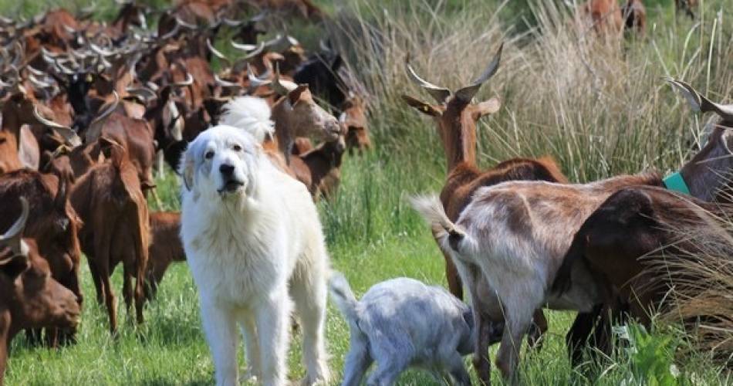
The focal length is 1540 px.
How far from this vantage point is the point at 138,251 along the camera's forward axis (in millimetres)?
11398

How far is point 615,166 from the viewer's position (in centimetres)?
1202

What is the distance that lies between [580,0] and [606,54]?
311 inches

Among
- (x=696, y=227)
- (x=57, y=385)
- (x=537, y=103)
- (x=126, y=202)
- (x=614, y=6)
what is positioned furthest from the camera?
(x=614, y=6)

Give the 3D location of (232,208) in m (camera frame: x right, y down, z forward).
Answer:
(-0.75, 0.09, 8.60)

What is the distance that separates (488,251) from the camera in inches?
305

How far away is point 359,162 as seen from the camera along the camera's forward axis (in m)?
16.9

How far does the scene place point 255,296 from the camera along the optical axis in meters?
8.62

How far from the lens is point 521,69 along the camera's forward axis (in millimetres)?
14969

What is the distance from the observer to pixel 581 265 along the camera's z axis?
7.84m

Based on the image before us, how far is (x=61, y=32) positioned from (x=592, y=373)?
22.1 meters

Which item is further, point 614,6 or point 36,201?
point 614,6

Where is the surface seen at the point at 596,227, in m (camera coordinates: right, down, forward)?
(1.14, 0.17, 7.62)

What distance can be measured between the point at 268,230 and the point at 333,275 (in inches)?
18.7

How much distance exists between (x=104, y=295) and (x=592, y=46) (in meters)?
5.11

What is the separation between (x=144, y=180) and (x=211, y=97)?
3.83 m

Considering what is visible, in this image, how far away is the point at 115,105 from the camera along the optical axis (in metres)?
13.2

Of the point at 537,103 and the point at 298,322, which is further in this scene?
the point at 537,103

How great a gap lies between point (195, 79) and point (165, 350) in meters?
12.2

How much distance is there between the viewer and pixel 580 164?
1224 cm

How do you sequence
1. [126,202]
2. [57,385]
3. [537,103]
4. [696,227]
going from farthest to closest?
[537,103] > [126,202] > [57,385] > [696,227]

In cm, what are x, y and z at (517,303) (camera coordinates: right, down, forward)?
(75, 55, 765)

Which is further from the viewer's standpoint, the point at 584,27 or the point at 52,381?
the point at 584,27
